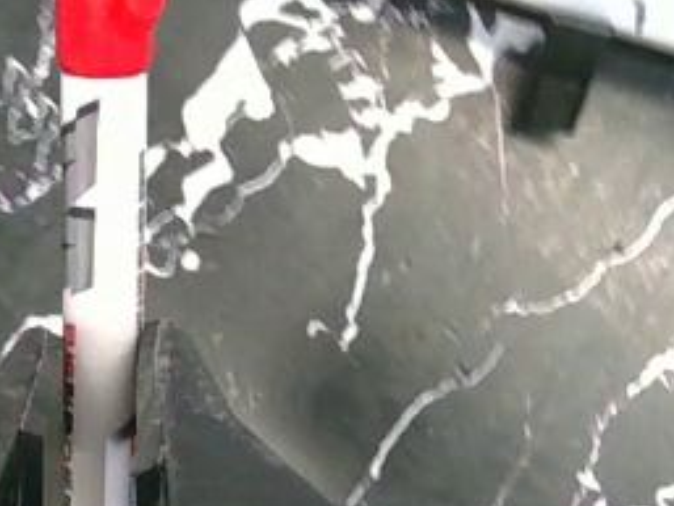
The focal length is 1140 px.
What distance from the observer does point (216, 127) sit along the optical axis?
0.285 metres

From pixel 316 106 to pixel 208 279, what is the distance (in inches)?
1.99

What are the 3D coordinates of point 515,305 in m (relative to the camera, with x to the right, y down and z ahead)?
(0.041, 0.012, 0.282)

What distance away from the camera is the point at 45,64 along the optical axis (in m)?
0.286

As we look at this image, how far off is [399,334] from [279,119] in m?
0.061

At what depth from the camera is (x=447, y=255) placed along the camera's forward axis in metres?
0.283

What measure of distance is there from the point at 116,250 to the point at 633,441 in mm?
182

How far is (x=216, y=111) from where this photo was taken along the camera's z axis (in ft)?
0.934

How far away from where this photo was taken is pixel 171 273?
0.934 ft

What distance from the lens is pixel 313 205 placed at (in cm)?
28.4

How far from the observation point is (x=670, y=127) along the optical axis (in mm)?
281

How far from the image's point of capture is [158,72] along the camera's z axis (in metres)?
0.285

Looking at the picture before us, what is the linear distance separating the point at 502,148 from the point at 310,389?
75 millimetres

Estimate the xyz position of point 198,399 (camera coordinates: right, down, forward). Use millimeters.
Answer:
(-15, 15, 116)

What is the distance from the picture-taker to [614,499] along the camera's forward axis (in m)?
0.281

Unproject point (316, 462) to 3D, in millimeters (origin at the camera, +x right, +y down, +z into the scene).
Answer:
(-6, 51, 283)
